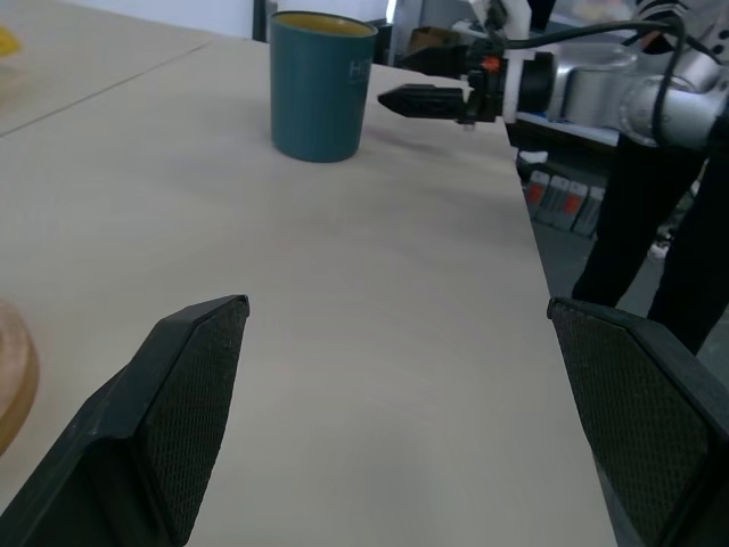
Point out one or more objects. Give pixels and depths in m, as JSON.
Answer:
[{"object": "mug", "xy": [321, 86], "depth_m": 0.325}]

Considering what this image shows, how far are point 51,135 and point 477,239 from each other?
1.063 ft

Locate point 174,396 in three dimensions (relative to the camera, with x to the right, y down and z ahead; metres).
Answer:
(-0.028, 0.018, 0.066)

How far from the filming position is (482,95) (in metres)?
0.376

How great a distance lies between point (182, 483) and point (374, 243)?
0.225 meters

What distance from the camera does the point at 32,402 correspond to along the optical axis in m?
0.165

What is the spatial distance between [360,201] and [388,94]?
145 mm

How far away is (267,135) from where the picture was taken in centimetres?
38.7

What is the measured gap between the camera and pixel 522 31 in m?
0.366

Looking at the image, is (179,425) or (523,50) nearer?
(179,425)

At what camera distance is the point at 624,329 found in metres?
0.077

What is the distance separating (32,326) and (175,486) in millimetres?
172

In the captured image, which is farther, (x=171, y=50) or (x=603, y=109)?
(x=171, y=50)

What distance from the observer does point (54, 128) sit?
343mm

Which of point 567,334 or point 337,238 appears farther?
point 337,238

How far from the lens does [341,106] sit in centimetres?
33.9

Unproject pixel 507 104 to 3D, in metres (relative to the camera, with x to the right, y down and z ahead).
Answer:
(0.118, -0.141, 0.370)

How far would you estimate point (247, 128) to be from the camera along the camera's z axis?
15.38 inches
